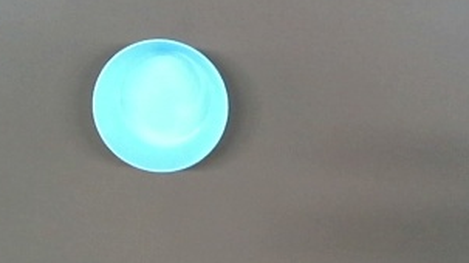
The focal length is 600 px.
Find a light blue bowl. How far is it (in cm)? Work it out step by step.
Location: (161, 96)
Endpoints: (93, 105), (228, 105)
Size in the image = 228 - 93 = 135 px
Real size ≈ 12.2 cm
Distance = focal length · real size / size in the image = 600 · 12.2 / 135 = 54.2 cm
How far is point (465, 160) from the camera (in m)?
0.590
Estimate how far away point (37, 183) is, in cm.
58.4
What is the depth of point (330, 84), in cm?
57.6
